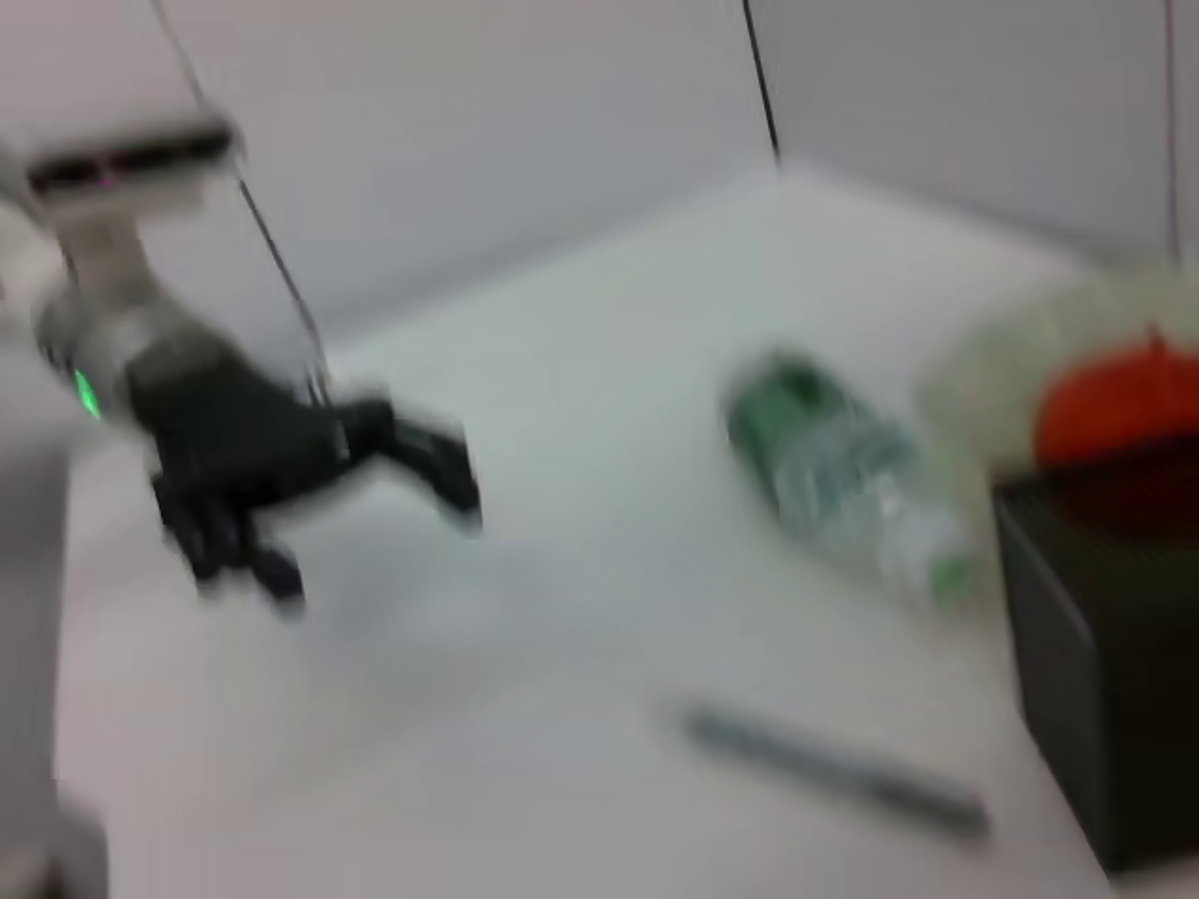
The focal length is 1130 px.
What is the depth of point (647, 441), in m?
0.578
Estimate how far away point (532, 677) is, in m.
0.457
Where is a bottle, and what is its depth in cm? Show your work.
Pixel: (847, 482)
Edge pixels: (809, 546), (898, 428)
Apparent span = √((898 - 809)² + (546 - 428)²) = 148 px
True span ≈ 6.3 cm
Depth = focal length · true span / apparent span = 1130 · 6.3 / 148 = 48.1 cm
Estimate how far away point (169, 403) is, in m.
0.466
